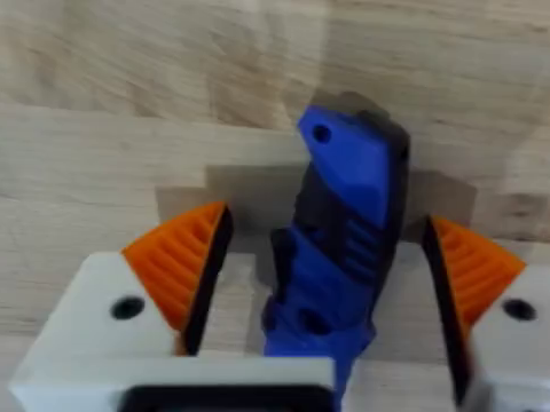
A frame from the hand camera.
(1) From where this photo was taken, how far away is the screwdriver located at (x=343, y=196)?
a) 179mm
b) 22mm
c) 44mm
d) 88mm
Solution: a
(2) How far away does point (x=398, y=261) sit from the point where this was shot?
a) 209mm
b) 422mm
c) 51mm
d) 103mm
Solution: a
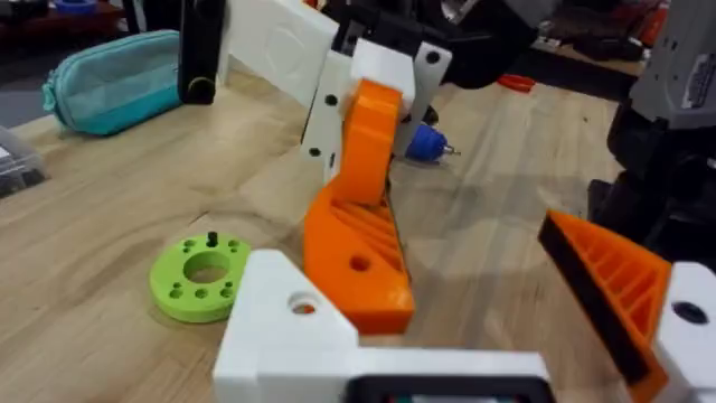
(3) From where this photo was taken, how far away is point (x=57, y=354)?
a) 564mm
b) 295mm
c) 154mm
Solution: b
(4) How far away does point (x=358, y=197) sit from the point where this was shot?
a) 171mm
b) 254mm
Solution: a
